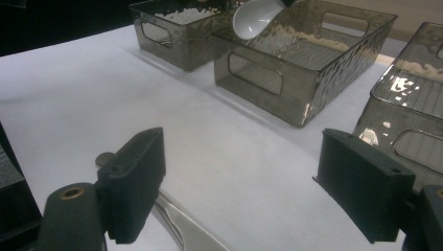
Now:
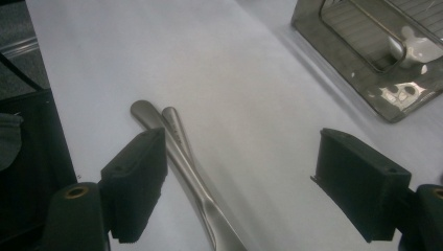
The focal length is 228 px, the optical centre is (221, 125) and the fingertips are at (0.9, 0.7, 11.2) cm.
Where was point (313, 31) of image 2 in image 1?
[231, 83]
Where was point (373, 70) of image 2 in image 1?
[272, 94]
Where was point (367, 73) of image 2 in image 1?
[269, 98]
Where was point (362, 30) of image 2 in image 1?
[261, 75]
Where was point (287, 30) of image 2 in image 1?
[214, 87]
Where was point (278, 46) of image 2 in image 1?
[208, 98]
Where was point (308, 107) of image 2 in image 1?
[240, 131]
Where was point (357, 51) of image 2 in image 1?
[260, 86]
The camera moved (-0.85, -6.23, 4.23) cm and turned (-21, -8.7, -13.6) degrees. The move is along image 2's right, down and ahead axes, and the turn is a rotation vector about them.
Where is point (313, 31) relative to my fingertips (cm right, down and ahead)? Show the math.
Same point in image 1: (231, 83)
Lens distortion: small
Without the rotation = (231, 83) rotated by (21, 8.7, 13.6) degrees = (293, -7)
Shift in y = -7 - 31 = -38 px
Pixels from centre = -7 - 125 = -132 px
Depth = (focal length * move down - pixels from centre * move ahead) / shift = (228 * (-6.23) - (-132) * 4.23) / (-38) = (-1420.44 - (-558.36)) / (-38) = -862.08 / (-38) = 22.7 cm
Right of the camera = (x - centre x) * depth / focal length = (313 - 221) * 22.7 / 228 = 9.2 cm
Down from the camera = (y - centre y) * depth / focal length = (31 - 125) * 22.7 / 228 = -9.4 cm
Offset = (right, down, depth) - fingertips = (9.2, -9.4, 22.7) - (0.9, 0.7, 11.2) = (8.3, -10.1, 11.5) cm
Is that point where the fingertips would close? no
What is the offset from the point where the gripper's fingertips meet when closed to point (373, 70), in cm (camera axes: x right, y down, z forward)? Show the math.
Same point in image 1: (272, 94)
Lens distortion: small
Without the rotation = (272, 94) rotated by (21, 8.7, 13.6) degrees = (337, 17)
Shift in y = 17 - 70 = -53 px
Pixels from centre = 17 - 125 = -108 px
Depth = (focal length * move down - pixels from centre * move ahead) / shift = (228 * (-6.23) - (-108) * 4.23) / (-53) = (-1420.44 - (-456.84)) / (-53) = -963.6 / (-53) = 18.2 cm
Right of the camera ~ 12.3 cm
Down from the camera ~ -4.4 cm
Offset = (right, down, depth) - fingertips = (12.3, -4.4, 18.2) - (0.9, 0.7, 11.2) = (11.4, -5.1, 7.0) cm
Is that point where the fingertips would close? no
